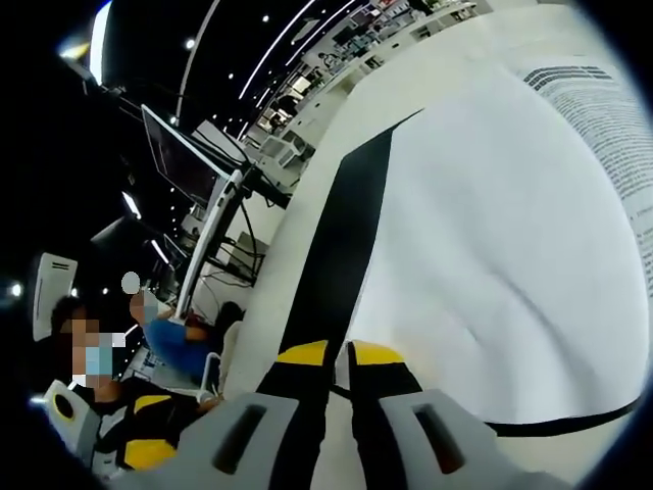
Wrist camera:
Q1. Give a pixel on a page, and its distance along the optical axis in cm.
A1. (490, 235), 9.7 cm

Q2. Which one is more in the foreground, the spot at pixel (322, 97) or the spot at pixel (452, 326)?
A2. spot at pixel (452, 326)

